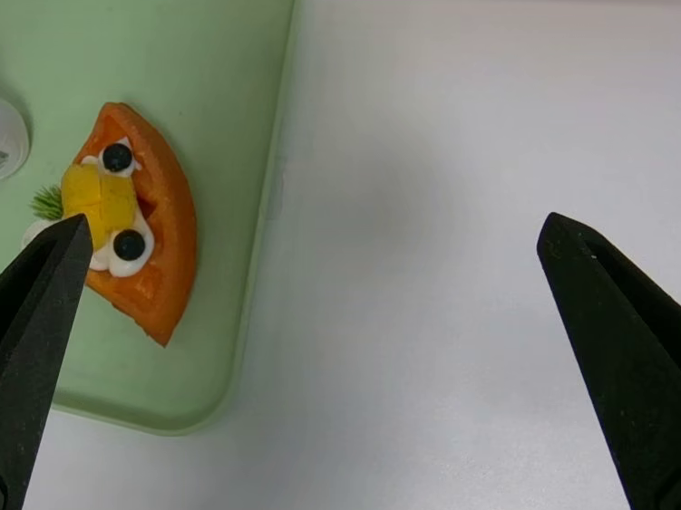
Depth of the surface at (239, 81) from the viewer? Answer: About 29.2 centimetres.
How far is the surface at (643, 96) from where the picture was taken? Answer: About 27.6 centimetres.
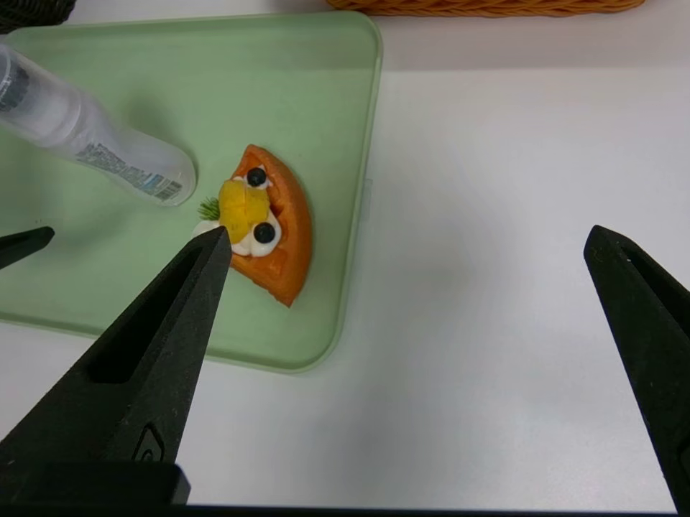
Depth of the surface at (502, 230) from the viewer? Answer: About 30.0 centimetres.
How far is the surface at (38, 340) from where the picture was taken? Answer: About 38.8 centimetres.
